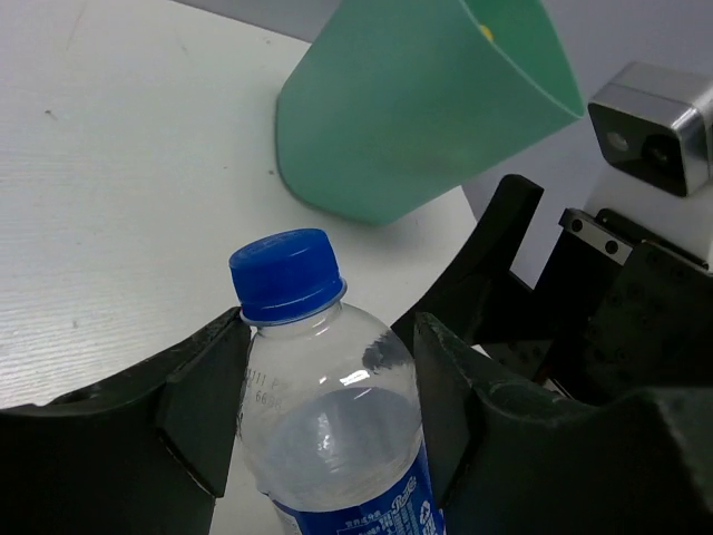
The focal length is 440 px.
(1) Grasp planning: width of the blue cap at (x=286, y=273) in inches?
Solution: Around 1.2 inches, I'd say.
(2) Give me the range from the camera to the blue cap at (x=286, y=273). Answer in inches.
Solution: Maybe 4.8 inches.
